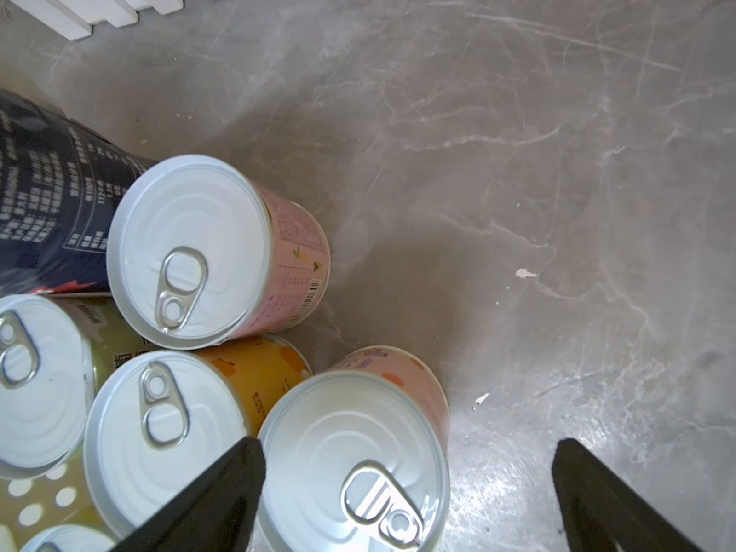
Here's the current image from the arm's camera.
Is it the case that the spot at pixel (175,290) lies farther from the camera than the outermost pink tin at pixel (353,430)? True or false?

True.

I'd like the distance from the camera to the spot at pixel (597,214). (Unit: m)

About 0.154 meters.

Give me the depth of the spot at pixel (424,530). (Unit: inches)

About 4.3 inches.

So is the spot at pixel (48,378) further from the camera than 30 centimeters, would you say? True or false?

False.

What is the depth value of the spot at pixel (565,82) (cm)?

About 16.2 centimeters.

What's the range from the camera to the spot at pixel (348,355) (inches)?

About 6.9 inches.

